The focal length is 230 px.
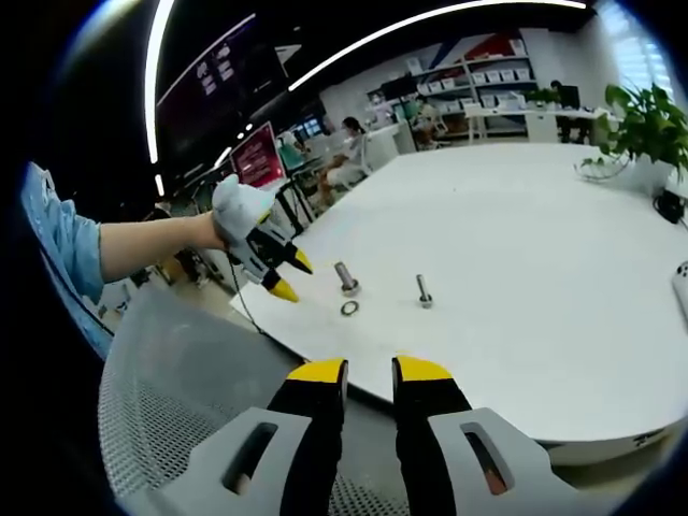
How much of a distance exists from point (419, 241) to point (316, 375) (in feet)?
1.43

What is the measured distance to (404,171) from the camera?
0.97 meters

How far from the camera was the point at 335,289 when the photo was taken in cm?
46.1

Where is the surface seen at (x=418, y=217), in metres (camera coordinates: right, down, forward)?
(0.153, -0.104, 0.571)

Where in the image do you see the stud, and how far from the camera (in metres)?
(347,278), 0.423 metres

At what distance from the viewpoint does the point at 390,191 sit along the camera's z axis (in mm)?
806

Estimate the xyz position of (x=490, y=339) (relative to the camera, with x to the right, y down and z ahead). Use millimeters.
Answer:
(170, 106, 247)

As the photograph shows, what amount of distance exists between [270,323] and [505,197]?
0.65m

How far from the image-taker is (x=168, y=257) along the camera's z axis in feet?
0.89

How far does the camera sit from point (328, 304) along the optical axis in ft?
1.42

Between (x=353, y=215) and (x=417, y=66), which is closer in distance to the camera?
(x=353, y=215)

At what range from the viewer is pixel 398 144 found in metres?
3.88

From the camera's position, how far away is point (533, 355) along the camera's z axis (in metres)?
0.20

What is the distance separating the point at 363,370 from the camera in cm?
28.9

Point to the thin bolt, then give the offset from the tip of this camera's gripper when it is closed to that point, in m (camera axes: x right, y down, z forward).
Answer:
(424, 289), offset (0.084, -0.008, 0.199)

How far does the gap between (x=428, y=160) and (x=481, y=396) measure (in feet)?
3.37

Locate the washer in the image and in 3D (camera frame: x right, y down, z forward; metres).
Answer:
[352, 307], at (-0.013, 0.090, 0.400)

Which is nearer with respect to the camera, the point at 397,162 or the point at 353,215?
the point at 353,215

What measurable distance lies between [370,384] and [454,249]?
291 mm

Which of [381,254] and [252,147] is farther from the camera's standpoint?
[252,147]
